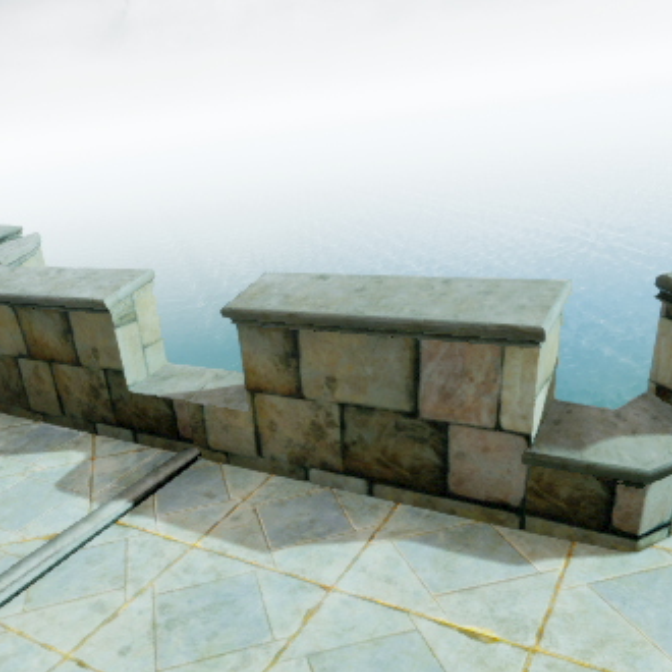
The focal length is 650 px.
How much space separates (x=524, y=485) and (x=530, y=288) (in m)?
1.28

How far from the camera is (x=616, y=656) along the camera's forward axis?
3378mm

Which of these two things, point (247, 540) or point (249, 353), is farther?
point (249, 353)

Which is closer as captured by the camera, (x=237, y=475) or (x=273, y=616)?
(x=273, y=616)

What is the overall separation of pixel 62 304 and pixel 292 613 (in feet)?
12.3

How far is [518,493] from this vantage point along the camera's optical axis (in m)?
4.43

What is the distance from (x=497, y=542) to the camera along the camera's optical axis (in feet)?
14.4

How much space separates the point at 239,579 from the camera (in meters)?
4.11

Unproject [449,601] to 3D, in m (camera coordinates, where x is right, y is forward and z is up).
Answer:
(0.68, 3.83, -1.62)

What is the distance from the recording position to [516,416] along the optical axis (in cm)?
428

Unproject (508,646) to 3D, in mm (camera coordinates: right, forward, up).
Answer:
(945, 3464, -1713)

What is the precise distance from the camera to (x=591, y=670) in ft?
10.8

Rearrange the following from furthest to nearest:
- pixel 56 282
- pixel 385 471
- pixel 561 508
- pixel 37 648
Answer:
pixel 56 282 → pixel 385 471 → pixel 561 508 → pixel 37 648

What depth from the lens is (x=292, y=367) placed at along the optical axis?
197 inches

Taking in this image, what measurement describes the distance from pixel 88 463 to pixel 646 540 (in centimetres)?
461

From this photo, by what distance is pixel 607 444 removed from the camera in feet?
13.9

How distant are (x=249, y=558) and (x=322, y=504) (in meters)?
0.84

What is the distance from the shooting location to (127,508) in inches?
195

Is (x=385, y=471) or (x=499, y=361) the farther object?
(x=385, y=471)

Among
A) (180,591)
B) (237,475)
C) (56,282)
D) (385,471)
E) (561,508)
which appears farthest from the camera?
(56,282)

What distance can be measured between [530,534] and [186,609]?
7.78ft

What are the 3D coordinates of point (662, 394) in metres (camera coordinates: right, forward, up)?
(2.16, 4.66, -0.44)

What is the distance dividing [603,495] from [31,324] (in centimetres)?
534
